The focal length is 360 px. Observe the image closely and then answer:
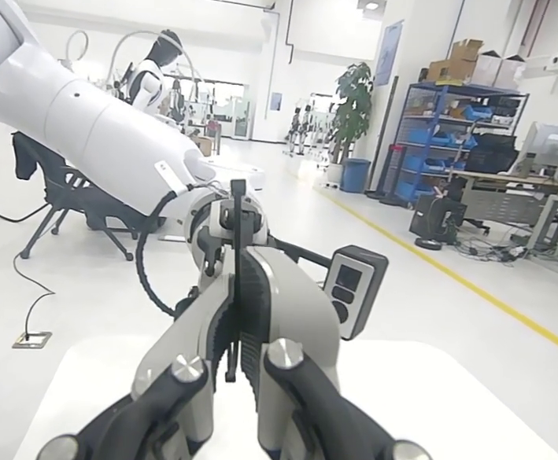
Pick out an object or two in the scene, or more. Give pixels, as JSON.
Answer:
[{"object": "zip tie", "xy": [239, 244]}]

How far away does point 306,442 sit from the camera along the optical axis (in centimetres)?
7.1

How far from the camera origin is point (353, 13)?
6.963 metres

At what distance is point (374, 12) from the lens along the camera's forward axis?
6.985 m

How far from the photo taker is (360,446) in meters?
0.065

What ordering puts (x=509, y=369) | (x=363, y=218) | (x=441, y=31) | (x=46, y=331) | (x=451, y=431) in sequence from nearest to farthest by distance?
1. (x=451, y=431)
2. (x=46, y=331)
3. (x=509, y=369)
4. (x=363, y=218)
5. (x=441, y=31)

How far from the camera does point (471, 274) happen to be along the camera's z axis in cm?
312.3

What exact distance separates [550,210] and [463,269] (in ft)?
3.859

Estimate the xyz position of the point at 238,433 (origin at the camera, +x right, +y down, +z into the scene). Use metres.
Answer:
(-0.046, 0.228, 0.361)

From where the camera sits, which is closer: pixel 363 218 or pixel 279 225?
pixel 279 225

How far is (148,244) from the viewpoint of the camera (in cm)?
266.0

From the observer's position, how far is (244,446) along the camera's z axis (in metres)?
0.347

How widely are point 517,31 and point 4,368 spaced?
7.965m

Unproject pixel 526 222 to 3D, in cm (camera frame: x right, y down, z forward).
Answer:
(242.9, -3.3, 389.7)

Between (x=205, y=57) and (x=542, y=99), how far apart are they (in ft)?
17.204

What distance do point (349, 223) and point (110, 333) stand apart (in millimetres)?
3089

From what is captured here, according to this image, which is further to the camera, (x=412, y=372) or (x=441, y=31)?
(x=441, y=31)

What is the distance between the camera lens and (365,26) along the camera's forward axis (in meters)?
7.026
